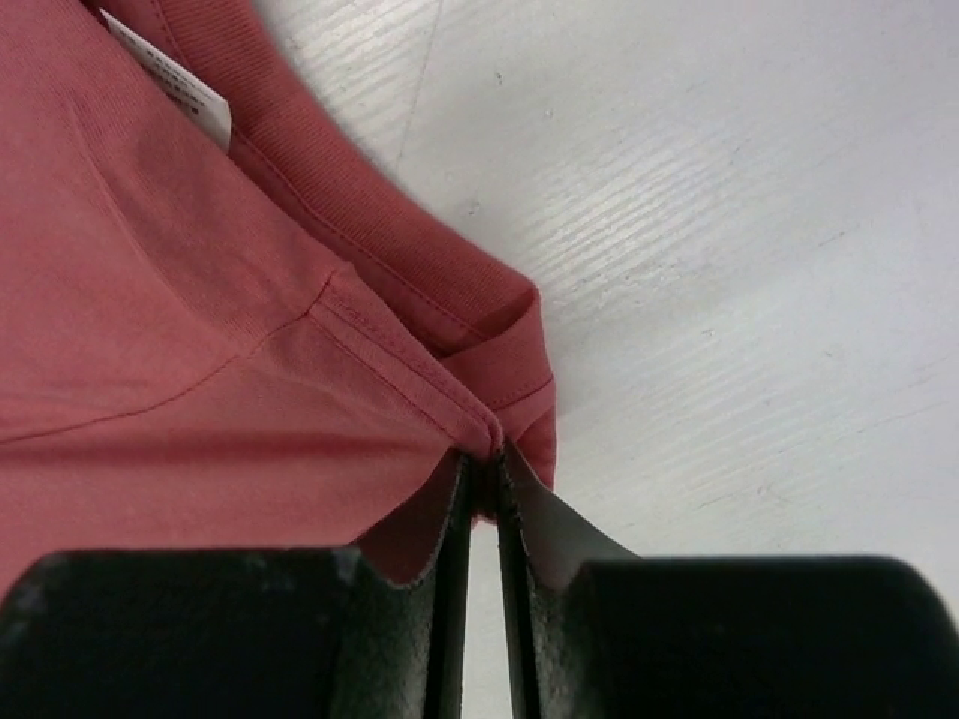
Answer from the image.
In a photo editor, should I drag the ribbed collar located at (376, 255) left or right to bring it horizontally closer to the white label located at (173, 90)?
left

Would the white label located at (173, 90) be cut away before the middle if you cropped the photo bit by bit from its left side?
yes

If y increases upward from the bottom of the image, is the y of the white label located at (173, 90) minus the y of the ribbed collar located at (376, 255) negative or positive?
positive

